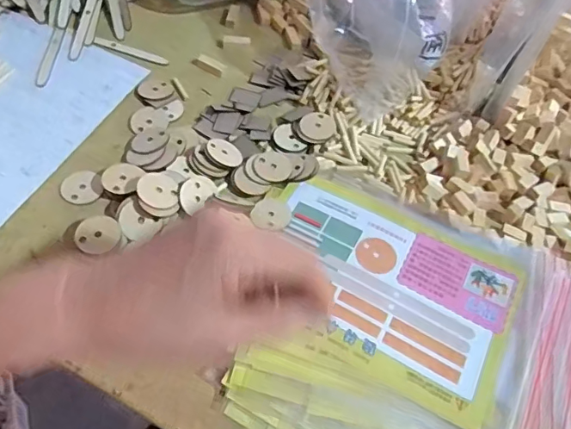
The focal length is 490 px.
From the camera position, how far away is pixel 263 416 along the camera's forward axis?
338 mm

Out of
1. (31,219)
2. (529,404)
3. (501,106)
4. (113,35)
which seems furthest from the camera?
(113,35)

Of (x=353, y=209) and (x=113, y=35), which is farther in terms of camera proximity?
(x=113, y=35)

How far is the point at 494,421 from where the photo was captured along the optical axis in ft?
1.117

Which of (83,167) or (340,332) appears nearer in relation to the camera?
(340,332)

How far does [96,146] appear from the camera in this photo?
1.470ft

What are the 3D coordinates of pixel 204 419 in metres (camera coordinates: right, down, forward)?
(-0.056, 0.141, 0.336)

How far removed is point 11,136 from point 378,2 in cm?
39.5

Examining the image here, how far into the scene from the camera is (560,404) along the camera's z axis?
34.3 centimetres

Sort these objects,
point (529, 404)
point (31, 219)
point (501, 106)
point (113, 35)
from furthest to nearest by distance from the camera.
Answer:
point (113, 35)
point (501, 106)
point (31, 219)
point (529, 404)

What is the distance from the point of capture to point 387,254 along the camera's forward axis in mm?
411

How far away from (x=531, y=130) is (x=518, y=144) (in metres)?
0.016

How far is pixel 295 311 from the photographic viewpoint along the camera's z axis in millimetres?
253

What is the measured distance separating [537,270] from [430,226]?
90mm

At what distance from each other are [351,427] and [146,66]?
0.394m

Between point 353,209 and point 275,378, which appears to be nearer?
point 275,378

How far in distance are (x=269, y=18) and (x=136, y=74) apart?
0.571 ft

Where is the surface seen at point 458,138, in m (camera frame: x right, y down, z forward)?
(0.169, -0.074, 0.482)

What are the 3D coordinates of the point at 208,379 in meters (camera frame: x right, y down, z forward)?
(-0.055, 0.118, 0.349)

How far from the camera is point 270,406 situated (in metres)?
0.341

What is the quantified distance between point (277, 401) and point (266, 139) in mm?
241

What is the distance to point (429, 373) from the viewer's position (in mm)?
358

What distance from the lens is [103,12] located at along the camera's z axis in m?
0.535
